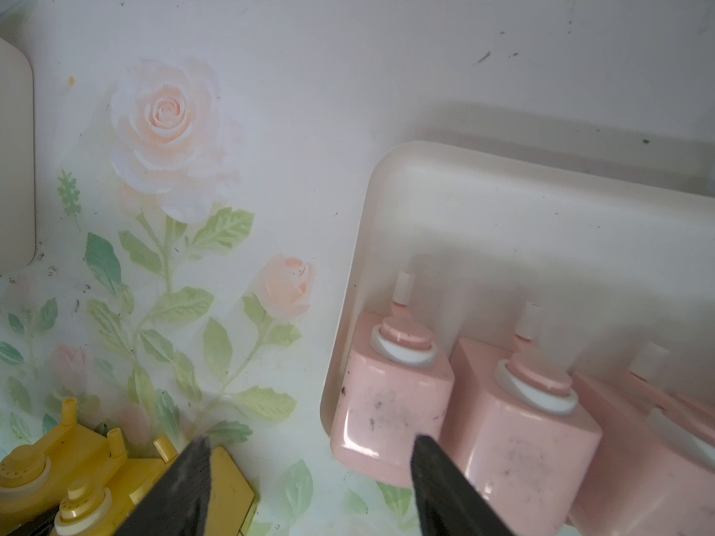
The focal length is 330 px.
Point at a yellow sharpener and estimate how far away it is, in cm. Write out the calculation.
Position in the image: (26, 487)
Edges: (10, 453), (57, 504)
Span in the image = √((57 − 10)² + (504 − 453)²) = 69 px
Real span ≈ 5.1 cm
Distance = focal length × real span ÷ span in the image = 330 × 5.1 ÷ 69 = 24.4 cm
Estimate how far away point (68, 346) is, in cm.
30.6
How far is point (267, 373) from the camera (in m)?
0.27
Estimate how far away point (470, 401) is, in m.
0.17
